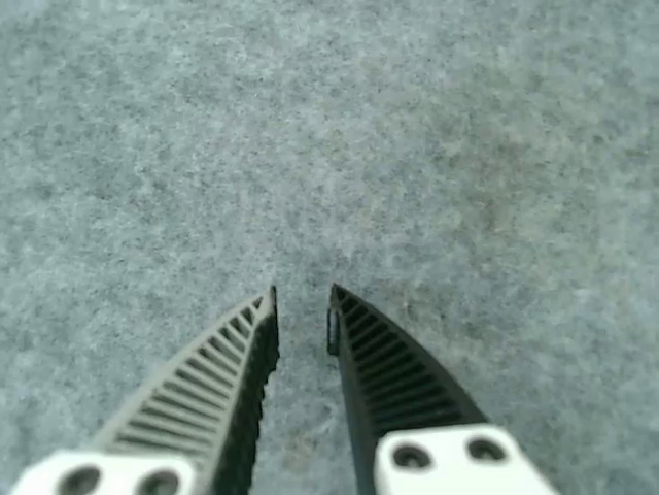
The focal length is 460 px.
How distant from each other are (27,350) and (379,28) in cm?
14.5

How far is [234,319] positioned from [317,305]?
0.122 feet

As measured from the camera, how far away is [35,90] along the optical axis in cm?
14.4

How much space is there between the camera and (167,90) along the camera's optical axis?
5.70 inches

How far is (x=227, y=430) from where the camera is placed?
0.082 metres

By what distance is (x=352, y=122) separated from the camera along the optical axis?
0.477 ft

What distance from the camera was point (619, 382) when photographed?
0.471ft

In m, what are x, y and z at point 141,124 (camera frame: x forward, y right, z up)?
(0.144, -0.058, 0.039)

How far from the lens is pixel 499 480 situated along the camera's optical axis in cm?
6.9

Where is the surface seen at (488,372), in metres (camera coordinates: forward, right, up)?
(0.142, 0.049, -0.037)

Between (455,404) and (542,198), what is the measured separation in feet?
0.282

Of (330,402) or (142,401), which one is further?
(330,402)

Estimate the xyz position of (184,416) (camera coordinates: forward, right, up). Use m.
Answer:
(0.085, -0.026, -0.030)

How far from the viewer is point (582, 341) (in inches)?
5.66

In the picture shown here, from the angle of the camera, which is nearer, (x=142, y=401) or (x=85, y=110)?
(x=142, y=401)

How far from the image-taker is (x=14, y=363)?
0.453 feet

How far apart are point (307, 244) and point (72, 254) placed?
0.232ft

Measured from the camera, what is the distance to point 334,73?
0.146 m

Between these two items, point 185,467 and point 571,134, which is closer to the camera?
point 185,467

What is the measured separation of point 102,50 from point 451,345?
0.142 metres

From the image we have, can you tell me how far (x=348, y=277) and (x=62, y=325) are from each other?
0.087 metres
